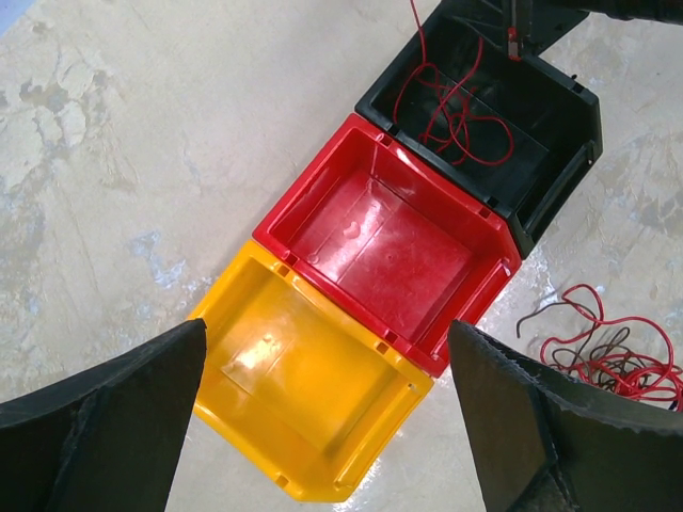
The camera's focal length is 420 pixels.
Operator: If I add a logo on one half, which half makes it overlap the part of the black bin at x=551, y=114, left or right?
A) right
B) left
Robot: A
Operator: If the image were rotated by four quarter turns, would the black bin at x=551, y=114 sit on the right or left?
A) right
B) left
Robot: A
